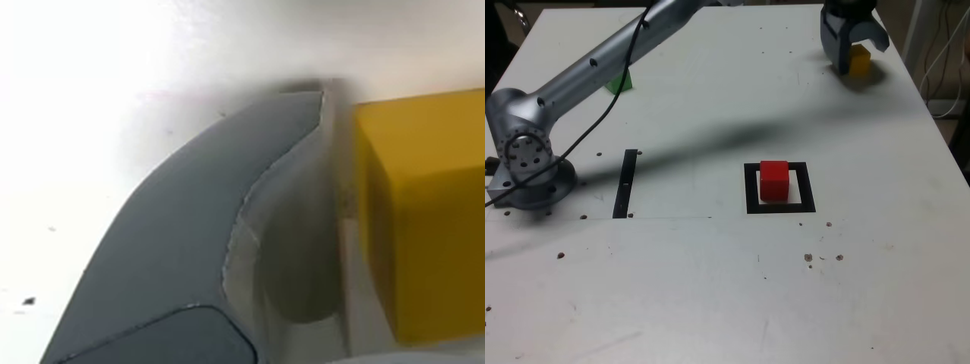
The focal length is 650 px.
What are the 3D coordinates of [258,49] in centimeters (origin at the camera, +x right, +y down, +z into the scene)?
(0.4, -2.9, 14.2)

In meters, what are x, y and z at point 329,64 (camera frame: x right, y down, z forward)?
(0.020, -0.027, 0.144)

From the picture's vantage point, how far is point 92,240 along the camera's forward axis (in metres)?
0.162

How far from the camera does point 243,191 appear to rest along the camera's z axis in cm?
9.3

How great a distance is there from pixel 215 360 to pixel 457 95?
95 mm

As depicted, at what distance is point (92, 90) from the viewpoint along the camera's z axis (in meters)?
0.146

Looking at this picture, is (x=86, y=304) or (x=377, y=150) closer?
(x=86, y=304)

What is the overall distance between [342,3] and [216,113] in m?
0.037

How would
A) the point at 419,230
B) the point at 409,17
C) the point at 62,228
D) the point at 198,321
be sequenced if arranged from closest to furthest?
the point at 198,321 → the point at 419,230 → the point at 409,17 → the point at 62,228

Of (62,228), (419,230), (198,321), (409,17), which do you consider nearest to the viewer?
(198,321)

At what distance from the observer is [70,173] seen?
0.154 m

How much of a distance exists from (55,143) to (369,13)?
76mm

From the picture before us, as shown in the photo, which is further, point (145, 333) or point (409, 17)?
point (409, 17)

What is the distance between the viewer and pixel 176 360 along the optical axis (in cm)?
7.2

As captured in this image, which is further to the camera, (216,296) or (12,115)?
(12,115)

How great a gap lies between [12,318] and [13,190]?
0.036 m

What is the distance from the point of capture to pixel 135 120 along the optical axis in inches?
5.87

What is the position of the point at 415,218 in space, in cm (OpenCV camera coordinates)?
(3.2, 0.7, 11.5)

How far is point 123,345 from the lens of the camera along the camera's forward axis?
0.075 m

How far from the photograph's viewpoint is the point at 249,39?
0.141 m

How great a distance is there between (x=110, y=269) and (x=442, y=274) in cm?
6.4

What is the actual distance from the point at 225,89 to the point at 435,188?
0.055m

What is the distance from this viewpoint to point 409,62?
14.4 centimetres
